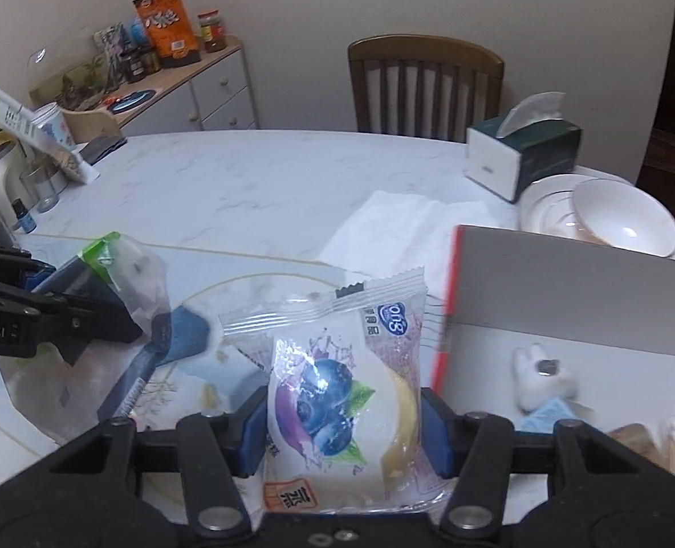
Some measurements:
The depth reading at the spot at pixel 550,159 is 0.474 m.
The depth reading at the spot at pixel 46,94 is 0.803 m.
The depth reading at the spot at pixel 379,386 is 0.126 m.
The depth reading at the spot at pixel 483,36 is 0.991 m.
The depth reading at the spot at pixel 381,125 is 1.272 m.
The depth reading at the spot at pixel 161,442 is 0.082 m.
